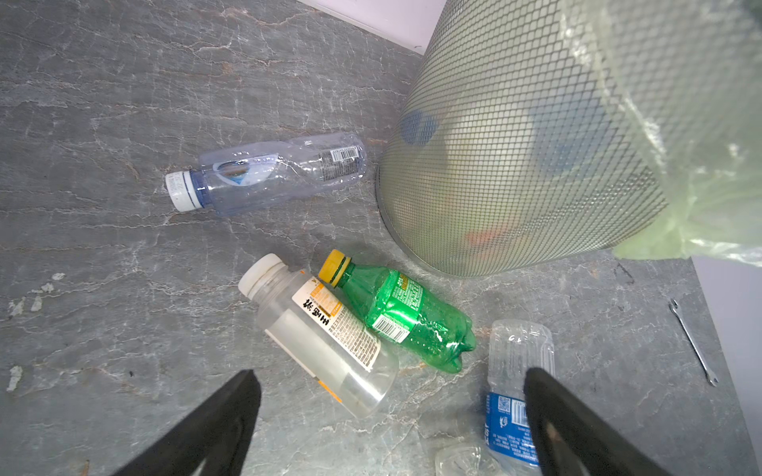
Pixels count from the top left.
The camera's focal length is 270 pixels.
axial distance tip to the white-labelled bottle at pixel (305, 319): 101 millimetres.
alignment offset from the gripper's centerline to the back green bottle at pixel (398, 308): 13 millimetres right / 74 millimetres down.
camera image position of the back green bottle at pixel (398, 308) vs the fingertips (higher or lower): Higher.
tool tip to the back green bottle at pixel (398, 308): 146 millimetres.
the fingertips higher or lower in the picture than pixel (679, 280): Lower.
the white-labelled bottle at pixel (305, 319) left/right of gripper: Left.
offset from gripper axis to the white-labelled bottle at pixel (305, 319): 62 millimetres left / 64 millimetres down.
